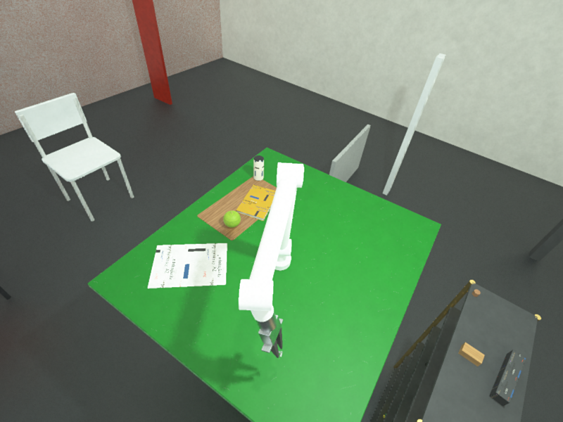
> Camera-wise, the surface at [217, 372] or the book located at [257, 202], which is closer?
surface at [217, 372]
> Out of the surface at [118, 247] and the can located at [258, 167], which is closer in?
can located at [258, 167]
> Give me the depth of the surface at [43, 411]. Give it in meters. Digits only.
1.69
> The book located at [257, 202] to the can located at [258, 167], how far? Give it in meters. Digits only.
0.20
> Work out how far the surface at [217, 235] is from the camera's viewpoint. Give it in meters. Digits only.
1.42
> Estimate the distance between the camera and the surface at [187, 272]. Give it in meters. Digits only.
1.28
